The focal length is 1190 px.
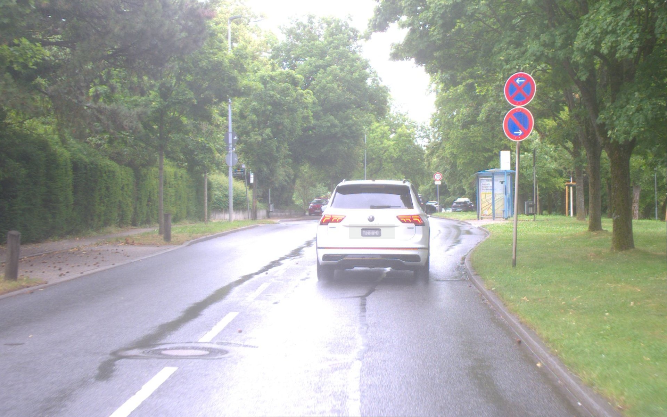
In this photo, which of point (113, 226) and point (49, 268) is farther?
point (113, 226)

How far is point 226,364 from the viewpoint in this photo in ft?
33.1

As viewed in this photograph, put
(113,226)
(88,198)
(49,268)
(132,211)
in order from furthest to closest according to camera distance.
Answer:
1. (132,211)
2. (113,226)
3. (88,198)
4. (49,268)

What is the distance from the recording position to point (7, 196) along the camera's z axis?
2635 cm

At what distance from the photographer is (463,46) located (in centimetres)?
2537

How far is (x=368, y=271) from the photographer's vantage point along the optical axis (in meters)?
17.9

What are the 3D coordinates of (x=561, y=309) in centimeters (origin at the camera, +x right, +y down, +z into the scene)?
(260, 118, 1348)

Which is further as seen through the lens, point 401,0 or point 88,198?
point 88,198

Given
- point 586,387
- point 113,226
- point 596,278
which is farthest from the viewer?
point 113,226

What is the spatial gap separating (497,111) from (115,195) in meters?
16.9

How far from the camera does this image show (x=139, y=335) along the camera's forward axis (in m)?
12.2

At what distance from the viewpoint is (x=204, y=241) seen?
32.1 m

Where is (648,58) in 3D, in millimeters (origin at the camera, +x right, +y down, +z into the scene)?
(6119, -2789, 22942)

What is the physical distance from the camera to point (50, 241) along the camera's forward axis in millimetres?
28063

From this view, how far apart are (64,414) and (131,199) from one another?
32002mm

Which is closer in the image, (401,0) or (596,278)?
(596,278)

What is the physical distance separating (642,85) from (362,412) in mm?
14713

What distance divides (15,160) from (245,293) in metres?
11.5

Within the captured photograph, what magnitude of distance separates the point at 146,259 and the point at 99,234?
966cm

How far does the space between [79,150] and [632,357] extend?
24373 mm

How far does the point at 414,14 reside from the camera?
23.6 meters

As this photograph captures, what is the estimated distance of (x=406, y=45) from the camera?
923 inches

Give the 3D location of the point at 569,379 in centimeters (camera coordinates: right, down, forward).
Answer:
(188, 138, 939)
